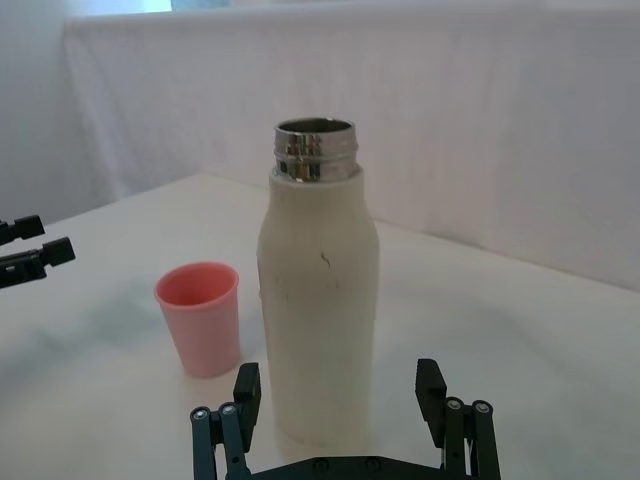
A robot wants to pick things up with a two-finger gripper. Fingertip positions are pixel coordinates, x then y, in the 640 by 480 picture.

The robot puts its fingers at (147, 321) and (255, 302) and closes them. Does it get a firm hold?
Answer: Yes

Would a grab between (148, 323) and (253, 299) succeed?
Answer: Yes

